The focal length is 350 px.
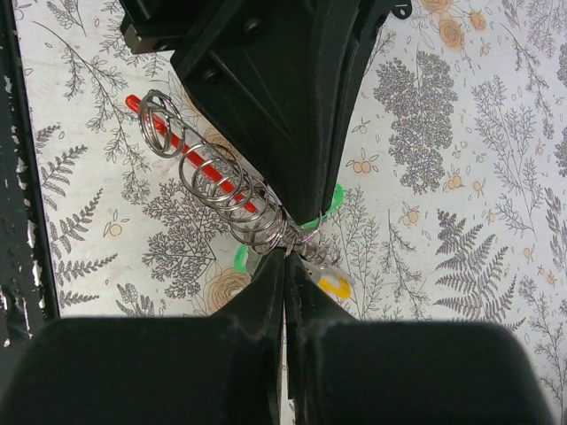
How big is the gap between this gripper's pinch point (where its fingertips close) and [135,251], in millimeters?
124

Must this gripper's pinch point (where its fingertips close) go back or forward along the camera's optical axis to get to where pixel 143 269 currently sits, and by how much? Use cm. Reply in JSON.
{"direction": "forward", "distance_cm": 7.7}

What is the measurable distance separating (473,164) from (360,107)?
0.413ft

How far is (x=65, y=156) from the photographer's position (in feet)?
0.705

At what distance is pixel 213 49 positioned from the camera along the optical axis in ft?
0.395

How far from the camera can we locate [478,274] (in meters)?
0.315

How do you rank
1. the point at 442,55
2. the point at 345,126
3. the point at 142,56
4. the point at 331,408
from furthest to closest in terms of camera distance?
the point at 442,55
the point at 142,56
the point at 345,126
the point at 331,408

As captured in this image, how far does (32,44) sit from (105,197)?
0.341 feet

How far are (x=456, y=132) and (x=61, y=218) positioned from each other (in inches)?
12.71

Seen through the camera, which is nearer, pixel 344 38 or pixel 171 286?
pixel 344 38

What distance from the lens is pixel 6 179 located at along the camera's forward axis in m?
0.204

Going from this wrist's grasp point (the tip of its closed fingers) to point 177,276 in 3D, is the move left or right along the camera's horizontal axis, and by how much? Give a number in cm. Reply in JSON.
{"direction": "left", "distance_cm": 7.2}

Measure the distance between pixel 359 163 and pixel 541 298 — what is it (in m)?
0.237

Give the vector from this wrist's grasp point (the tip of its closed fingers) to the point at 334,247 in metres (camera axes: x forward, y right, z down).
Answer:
(0.121, 0.038, 0.005)

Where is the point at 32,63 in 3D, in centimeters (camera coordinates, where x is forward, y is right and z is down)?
(21.2, -15.7, -9.5)

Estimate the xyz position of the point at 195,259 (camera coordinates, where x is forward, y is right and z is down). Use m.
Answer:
(0.236, -0.062, 0.030)

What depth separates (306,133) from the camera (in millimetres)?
127

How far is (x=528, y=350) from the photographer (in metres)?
0.329

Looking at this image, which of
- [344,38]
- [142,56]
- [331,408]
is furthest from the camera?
[142,56]

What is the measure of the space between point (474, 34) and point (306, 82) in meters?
0.307

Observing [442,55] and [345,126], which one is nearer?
[345,126]

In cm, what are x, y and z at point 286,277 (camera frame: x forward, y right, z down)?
(11.1, 0.0, 2.0)

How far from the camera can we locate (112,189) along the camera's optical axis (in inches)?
8.77

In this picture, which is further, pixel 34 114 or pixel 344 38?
pixel 34 114

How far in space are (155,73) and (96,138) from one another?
0.194ft

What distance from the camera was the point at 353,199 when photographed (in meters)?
0.278

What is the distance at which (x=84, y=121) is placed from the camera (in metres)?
0.219
